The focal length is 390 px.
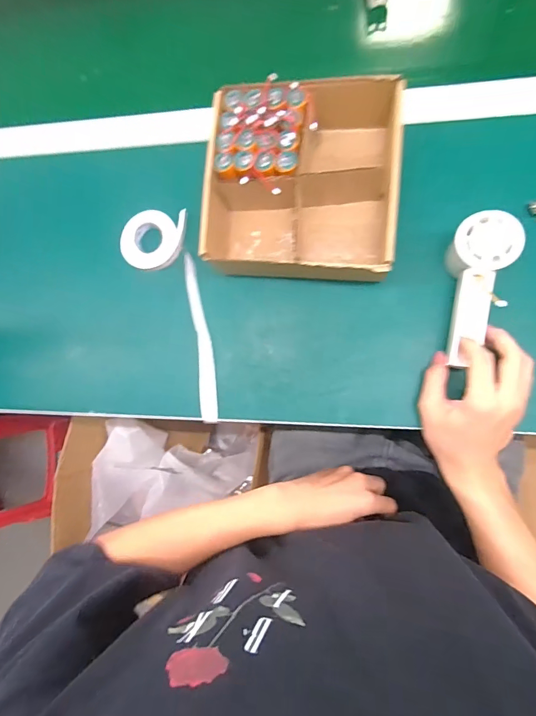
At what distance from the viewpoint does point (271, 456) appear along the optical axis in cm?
69.3

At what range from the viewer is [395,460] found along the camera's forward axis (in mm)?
595

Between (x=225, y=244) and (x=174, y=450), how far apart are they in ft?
2.16

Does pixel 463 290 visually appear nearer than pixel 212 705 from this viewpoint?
No

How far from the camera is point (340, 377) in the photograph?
1.476 ft

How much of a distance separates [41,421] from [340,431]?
3.111 ft

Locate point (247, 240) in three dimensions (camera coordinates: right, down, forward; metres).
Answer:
(-0.025, -0.144, 0.481)

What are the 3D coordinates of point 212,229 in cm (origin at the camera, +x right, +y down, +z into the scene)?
(-6.8, -15.6, 47.8)

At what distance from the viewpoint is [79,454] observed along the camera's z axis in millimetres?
896

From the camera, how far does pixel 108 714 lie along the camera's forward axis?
0.21 metres

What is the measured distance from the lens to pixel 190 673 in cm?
22.7

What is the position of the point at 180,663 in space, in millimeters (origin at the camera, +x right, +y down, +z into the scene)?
(-52, 183, 235)

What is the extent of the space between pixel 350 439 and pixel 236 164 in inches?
16.89

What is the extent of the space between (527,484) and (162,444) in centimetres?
91.6

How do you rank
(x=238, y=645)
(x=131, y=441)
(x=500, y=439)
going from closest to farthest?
(x=238, y=645), (x=500, y=439), (x=131, y=441)

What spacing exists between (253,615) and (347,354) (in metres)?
0.28

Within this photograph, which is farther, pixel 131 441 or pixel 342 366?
pixel 131 441

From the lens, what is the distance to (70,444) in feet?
2.84

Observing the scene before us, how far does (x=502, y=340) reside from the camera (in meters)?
0.38

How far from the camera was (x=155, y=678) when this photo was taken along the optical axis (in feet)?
0.76

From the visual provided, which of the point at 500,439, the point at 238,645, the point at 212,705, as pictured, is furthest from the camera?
the point at 500,439

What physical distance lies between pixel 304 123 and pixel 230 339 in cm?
24.5

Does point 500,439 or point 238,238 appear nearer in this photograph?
point 500,439
